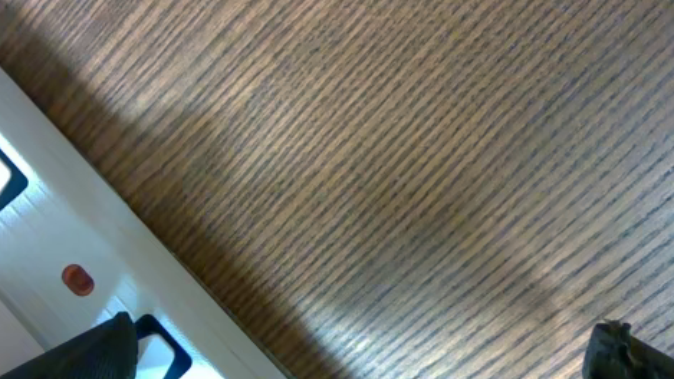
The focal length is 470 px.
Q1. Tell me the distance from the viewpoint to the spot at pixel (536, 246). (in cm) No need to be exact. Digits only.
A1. 11

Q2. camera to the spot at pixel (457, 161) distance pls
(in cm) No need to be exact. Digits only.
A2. 11

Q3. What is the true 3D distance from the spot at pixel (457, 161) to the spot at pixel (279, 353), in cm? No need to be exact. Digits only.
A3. 7

